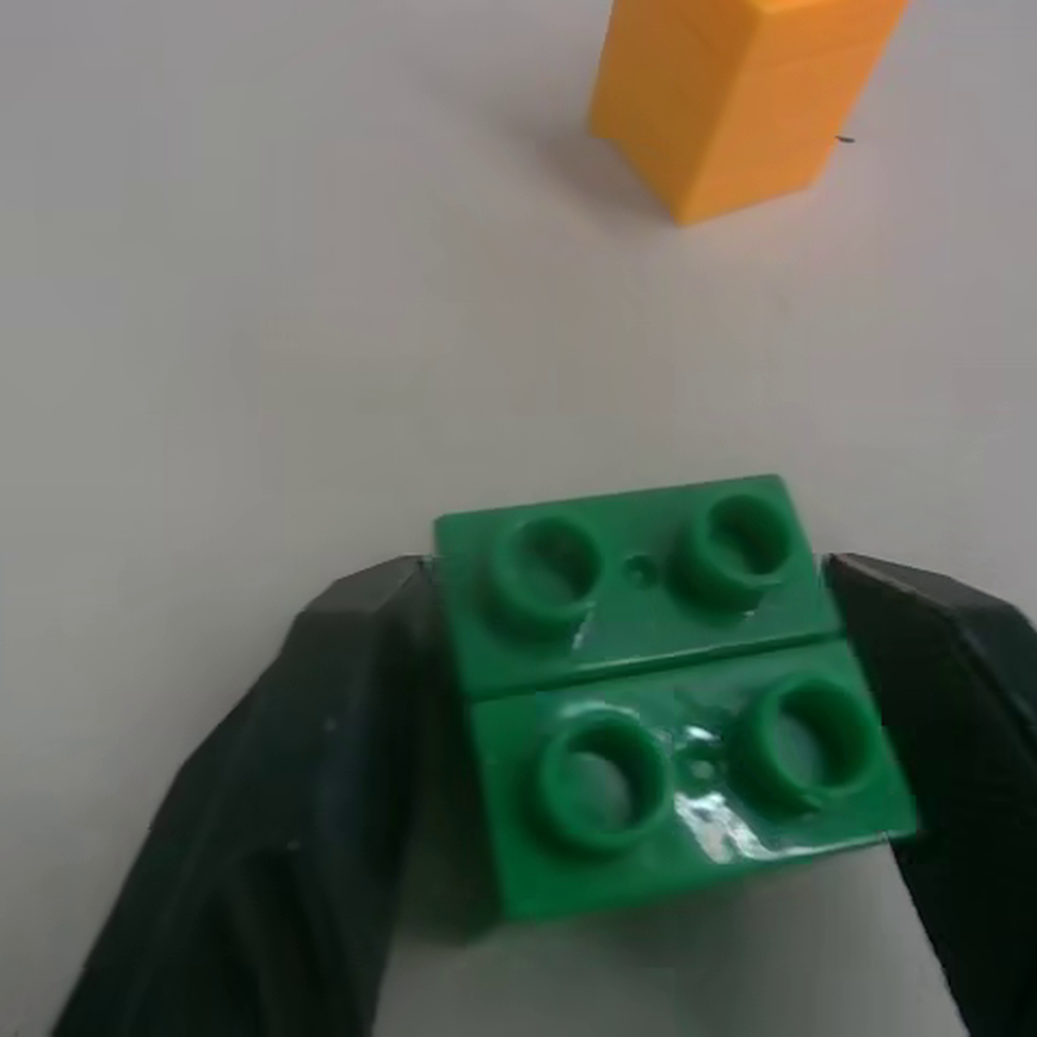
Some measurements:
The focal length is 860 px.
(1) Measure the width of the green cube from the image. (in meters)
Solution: 0.019 m
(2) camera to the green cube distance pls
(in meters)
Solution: 0.080 m
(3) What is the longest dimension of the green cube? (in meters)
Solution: 0.035 m
